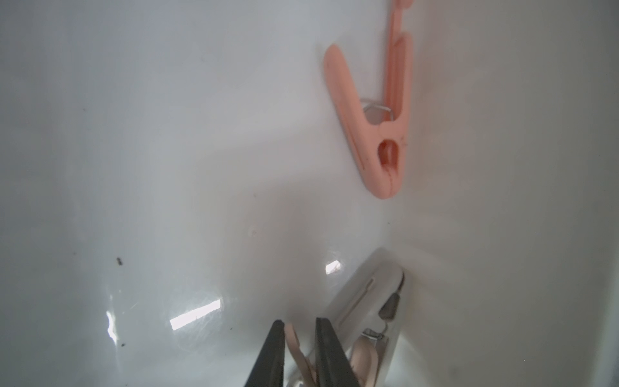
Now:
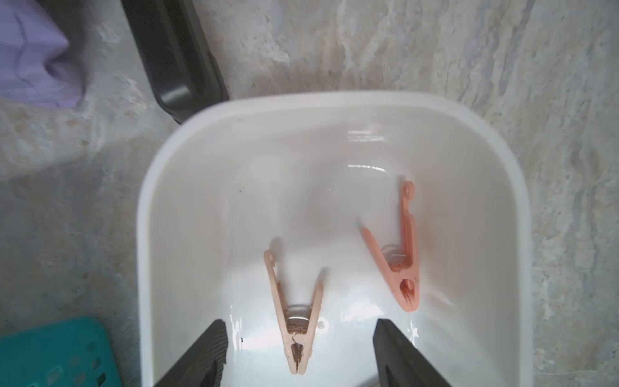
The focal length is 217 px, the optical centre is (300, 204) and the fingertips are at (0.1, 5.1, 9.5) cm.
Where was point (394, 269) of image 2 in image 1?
[372, 121]
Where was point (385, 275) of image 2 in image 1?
[353, 135]
